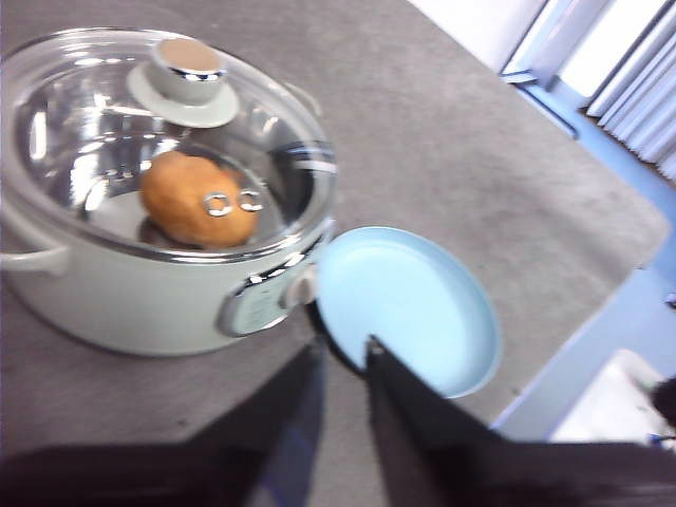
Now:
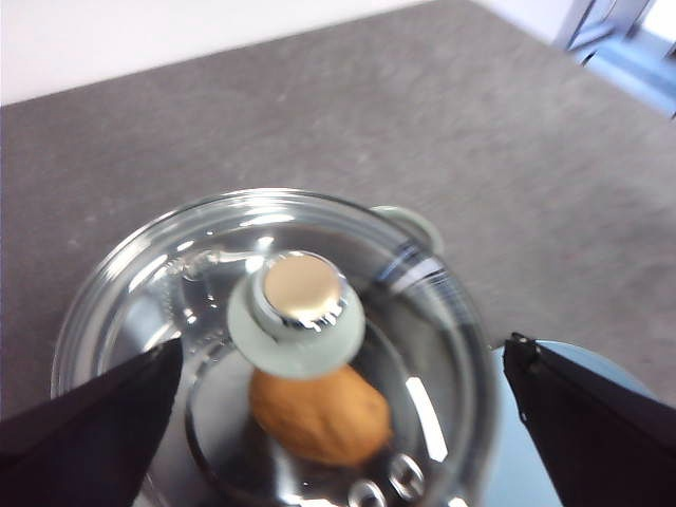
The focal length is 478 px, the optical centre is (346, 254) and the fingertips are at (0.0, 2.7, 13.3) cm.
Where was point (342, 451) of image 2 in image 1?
[210, 225]
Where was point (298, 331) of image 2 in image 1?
[183, 80]
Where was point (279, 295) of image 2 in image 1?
[173, 59]
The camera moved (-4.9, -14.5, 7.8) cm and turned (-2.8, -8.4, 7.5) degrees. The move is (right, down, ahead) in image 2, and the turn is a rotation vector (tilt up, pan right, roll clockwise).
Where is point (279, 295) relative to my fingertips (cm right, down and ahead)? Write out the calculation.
Match in image 1: (173, 59)
Lens distortion: small
Without the rotation = (173, 59) rotated by (2.8, 8.4, -7.5) degrees = (222, 60)
Parallax in y = 60 − 295 = -235 px
Pixels from centre = 60 − 254 = -194 px
Depth = (focal length × move down − pixels from centre × move ahead) ÷ parallax = (478 × (-14.5) − (-194) × 7.8) ÷ (-235) = (-6931 − (-1513.2)) ÷ (-235) = -5417.8 ÷ (-235) = 23.1 cm
Right of the camera = (x − centre x) × depth ÷ focal length = (279 − 346) × 23.1 ÷ 478 = -3.2 cm
Down from the camera = (y − centre y) × depth ÷ focal length = (295 − 254) × 23.1 ÷ 478 = 2.0 cm
Offset = (right, down, depth) − fingertips = (-3.2, 2.0, 23.1) − (0.0, 2.7, 13.3) = (-3.2, -0.7, 9.8) cm
If I closed now, would that point be between the fingertips? no
